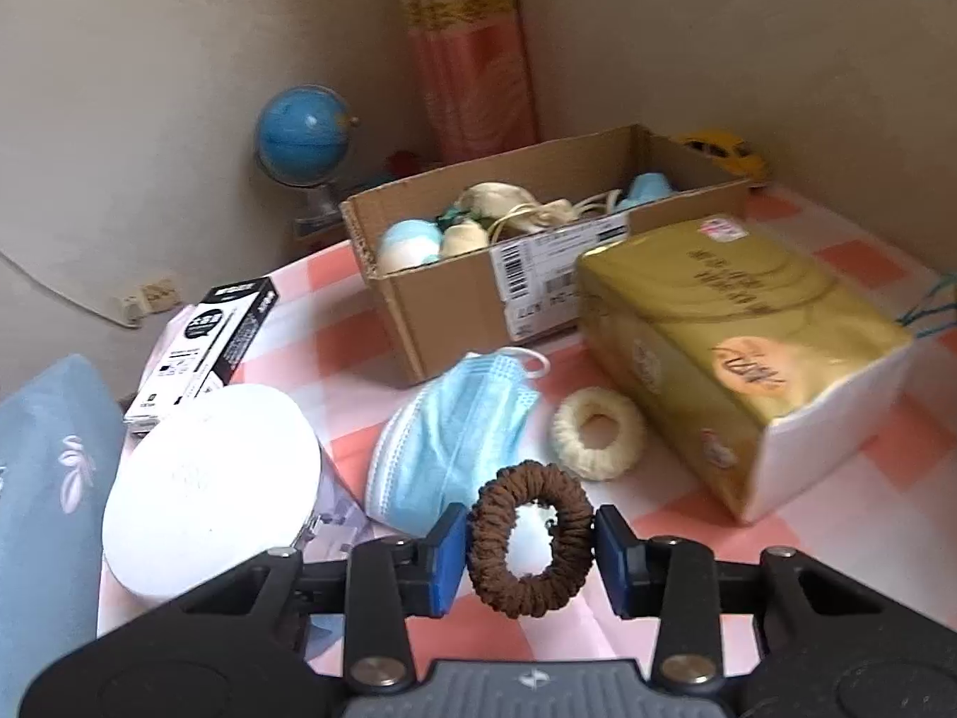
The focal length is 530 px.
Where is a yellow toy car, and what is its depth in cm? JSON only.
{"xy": [725, 148], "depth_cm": 40.7}
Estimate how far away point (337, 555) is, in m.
0.184
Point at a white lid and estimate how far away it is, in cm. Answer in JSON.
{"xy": [219, 485], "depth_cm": 15.7}
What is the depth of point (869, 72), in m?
0.279
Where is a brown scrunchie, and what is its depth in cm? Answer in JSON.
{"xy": [525, 483], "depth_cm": 14.2}
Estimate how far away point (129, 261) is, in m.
0.959
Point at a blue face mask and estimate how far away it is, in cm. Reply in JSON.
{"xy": [459, 431], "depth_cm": 21.0}
